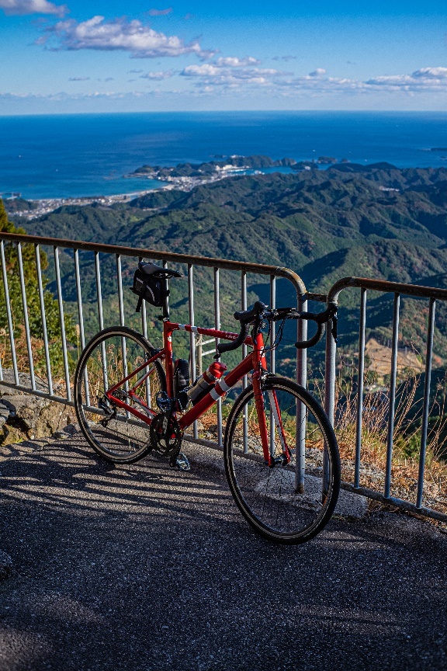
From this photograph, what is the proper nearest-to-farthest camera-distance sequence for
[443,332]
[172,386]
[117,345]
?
[172,386], [117,345], [443,332]

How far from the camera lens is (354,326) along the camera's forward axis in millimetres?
46094

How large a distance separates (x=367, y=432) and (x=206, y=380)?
6.84 ft

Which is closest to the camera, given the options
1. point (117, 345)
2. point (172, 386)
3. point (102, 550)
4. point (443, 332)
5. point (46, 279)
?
point (102, 550)

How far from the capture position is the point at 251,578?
10.0 ft

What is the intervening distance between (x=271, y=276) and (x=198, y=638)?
1.86 m

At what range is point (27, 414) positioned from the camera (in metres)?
5.12

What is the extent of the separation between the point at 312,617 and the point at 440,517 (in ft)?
3.04

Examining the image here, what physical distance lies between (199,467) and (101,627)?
63.7 inches

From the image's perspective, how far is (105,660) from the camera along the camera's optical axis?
2.49 meters

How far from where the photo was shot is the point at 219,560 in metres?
3.20

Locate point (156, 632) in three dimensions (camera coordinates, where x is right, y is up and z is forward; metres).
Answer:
(-0.27, -1.19, 2.67)

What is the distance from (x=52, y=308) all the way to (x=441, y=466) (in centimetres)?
1056

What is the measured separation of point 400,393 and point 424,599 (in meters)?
2.46

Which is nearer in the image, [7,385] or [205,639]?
[205,639]

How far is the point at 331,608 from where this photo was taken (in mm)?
2822

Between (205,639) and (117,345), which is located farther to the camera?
(117,345)

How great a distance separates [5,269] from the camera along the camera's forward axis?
5117 mm

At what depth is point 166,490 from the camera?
3.93 metres

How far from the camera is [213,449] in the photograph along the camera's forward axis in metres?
4.48

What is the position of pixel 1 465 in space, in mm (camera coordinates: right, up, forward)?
(-1450, -848, 4328)

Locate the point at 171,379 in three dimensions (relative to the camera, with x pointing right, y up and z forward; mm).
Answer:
(-306, -260, 3938)
